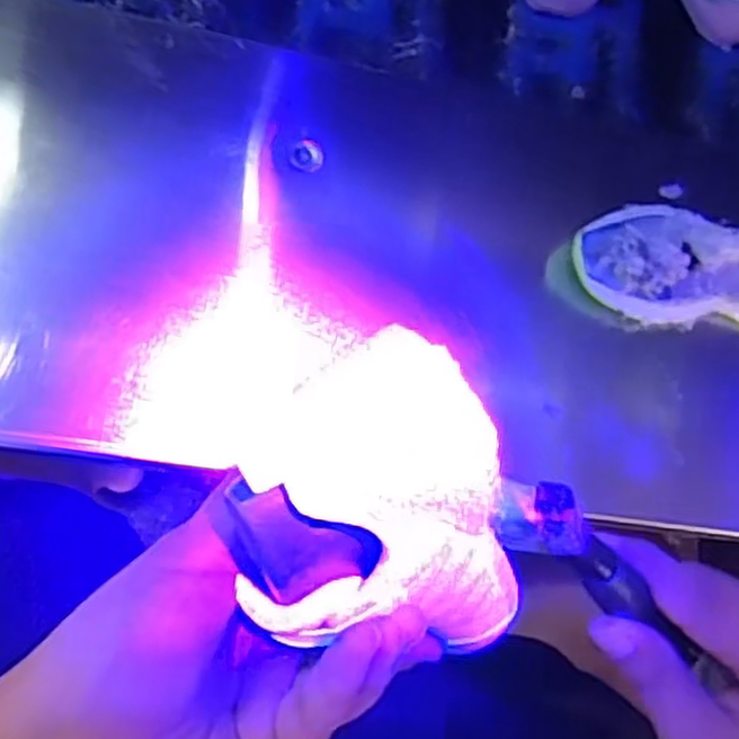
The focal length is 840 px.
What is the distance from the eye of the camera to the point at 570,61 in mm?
569

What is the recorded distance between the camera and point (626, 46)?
581 millimetres

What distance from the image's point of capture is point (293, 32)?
530mm

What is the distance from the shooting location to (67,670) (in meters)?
0.242

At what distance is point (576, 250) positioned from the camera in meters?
0.482

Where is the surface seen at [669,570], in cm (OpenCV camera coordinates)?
(10.9, 7.3, 30.6)

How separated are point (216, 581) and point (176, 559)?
0.048 feet

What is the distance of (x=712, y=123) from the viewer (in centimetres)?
59.0

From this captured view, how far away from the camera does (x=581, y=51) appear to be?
57.1 centimetres

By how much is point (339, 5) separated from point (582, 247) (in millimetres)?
223

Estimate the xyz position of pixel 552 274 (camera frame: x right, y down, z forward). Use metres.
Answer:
(0.112, -0.059, 0.514)

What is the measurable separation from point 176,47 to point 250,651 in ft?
1.118

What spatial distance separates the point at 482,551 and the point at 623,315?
0.265 meters

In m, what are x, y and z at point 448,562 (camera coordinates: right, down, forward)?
(0.025, 0.060, 0.264)

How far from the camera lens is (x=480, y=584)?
0.954 feet

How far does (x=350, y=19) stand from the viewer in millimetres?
538

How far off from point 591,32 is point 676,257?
0.644 ft

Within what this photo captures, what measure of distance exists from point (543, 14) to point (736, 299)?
0.764 ft
